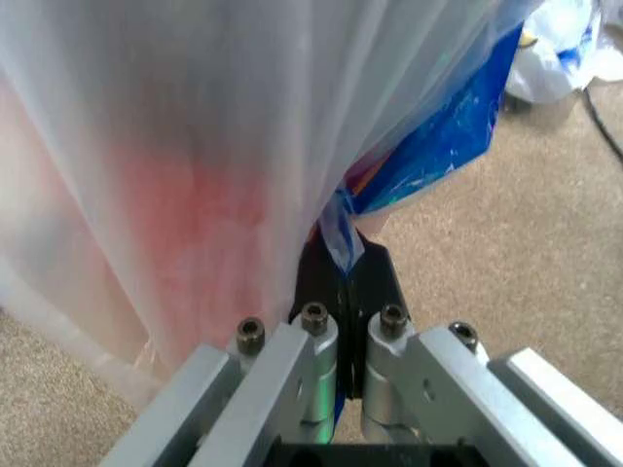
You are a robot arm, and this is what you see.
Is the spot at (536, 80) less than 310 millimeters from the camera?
no
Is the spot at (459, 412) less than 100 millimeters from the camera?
yes
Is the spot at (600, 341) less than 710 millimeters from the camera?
yes
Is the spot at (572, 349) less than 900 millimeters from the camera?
yes
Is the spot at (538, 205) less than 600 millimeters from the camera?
yes
